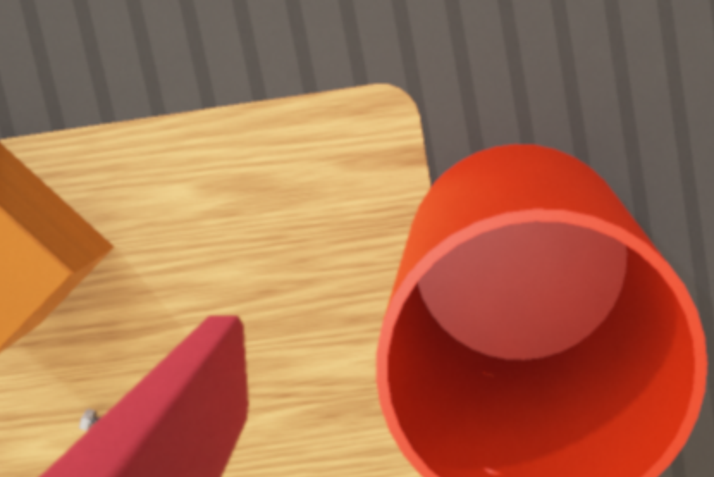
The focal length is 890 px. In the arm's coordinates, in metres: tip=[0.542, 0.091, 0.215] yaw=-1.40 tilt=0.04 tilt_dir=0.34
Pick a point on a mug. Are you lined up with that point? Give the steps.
Mug: pixel (535, 345)
Where the gripper would land: (500, 138)
Error right in the picture: about 0.014 m
Error up in the picture: about -0.080 m
Picture right, in the arm's axes = (cos(yaw), sin(yaw)) = (cos(-1.40), sin(-1.40)) = (0.170, -0.985)
Picture up, in the arm's axes = (-sin(yaw), cos(yaw)) = (0.985, 0.170)
Move = error right * picture right + error up * picture up = 0.014 * (0.170, -0.985) + (-0.080) * (0.985, 0.170) = (-0.076, -0.027) m
New position = tip + move = (0.542, 0.091) + (-0.076, -0.027) = (0.466, 0.064) m
Length of the move = sqrt((-0.076)^2 + (-0.027)^2) = 0.081 m
Lined up (within 0.02 m)? 0.081 >= 0.02, so no
